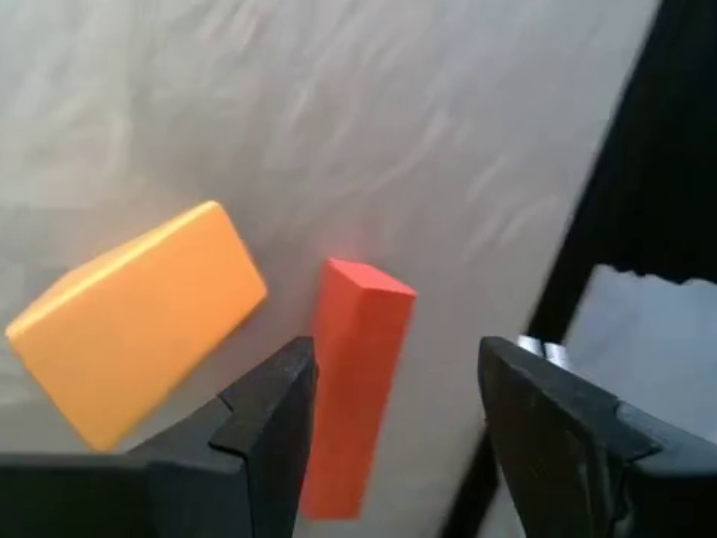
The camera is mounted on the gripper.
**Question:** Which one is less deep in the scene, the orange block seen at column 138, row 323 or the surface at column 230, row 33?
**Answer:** the orange block seen at column 138, row 323

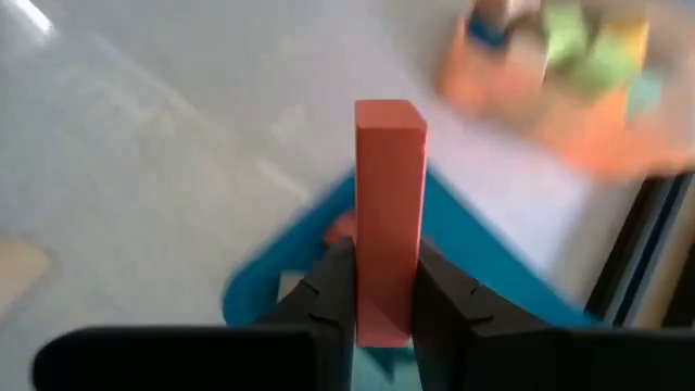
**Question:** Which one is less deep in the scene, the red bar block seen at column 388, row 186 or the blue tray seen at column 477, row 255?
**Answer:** the red bar block

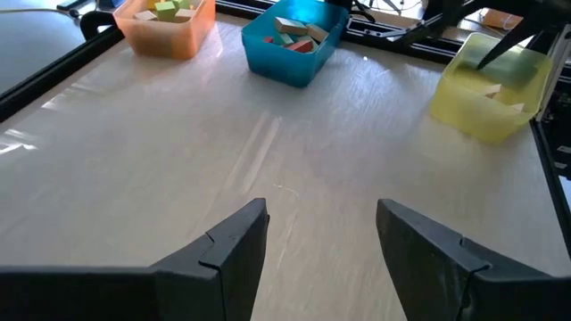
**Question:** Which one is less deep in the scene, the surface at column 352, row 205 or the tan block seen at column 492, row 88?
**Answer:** the surface at column 352, row 205

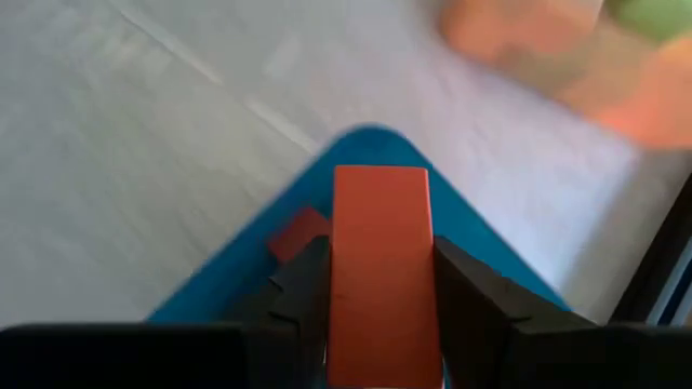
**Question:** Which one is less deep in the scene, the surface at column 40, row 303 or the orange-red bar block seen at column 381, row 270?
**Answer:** the orange-red bar block seen at column 381, row 270

